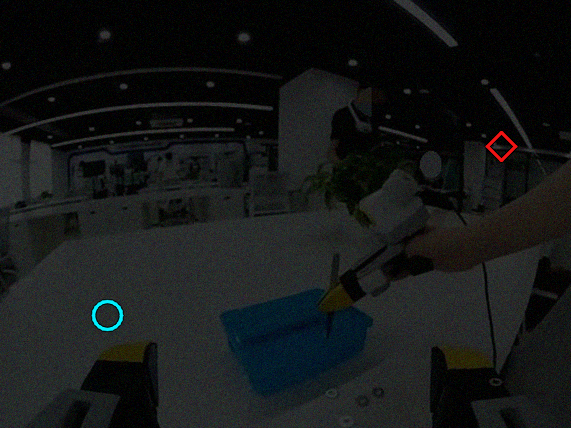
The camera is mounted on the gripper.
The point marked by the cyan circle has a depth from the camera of 346 millimetres.
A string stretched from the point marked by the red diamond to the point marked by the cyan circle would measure 6431 millimetres.
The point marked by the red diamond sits 3835 millimetres from the camera.
